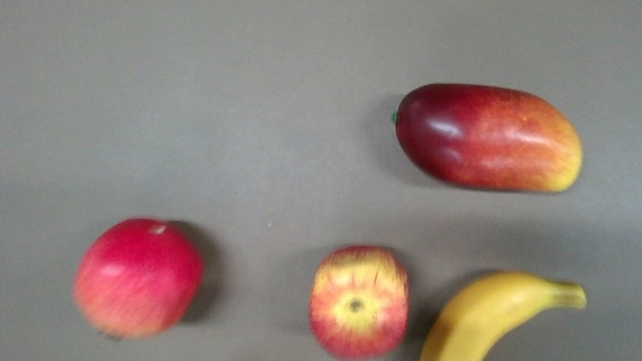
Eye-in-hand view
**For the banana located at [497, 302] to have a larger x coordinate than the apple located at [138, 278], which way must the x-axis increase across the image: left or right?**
right

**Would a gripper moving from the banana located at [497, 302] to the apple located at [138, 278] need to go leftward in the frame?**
yes

